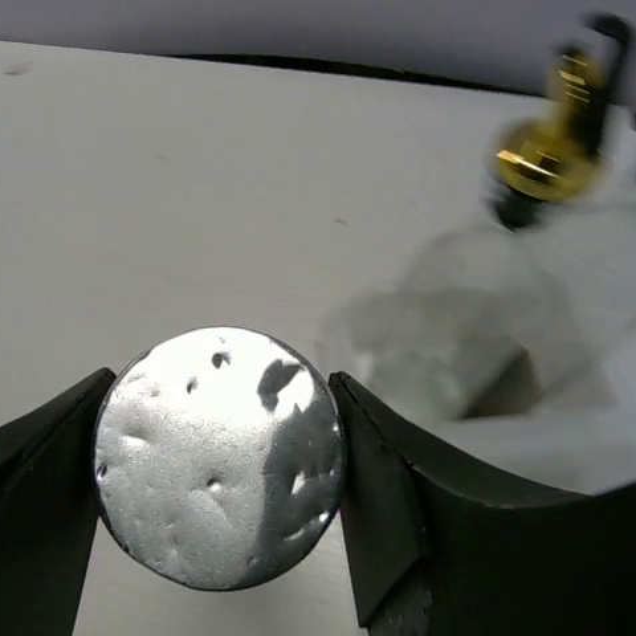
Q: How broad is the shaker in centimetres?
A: 5.4 cm
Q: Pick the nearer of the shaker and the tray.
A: The shaker
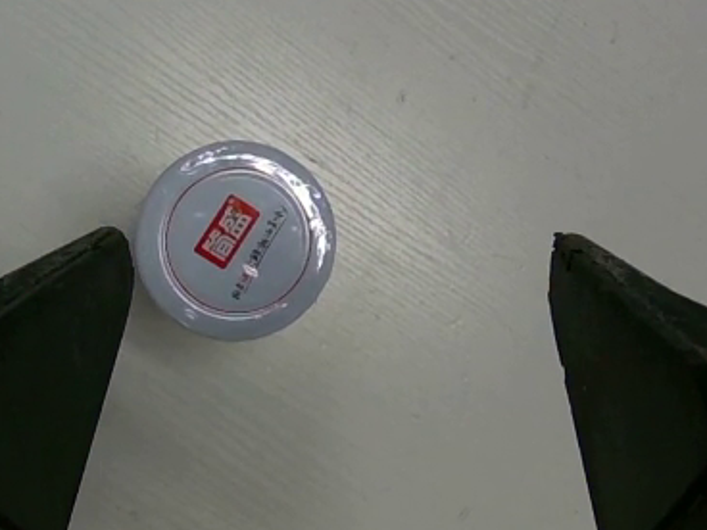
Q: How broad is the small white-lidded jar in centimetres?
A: 5.9 cm
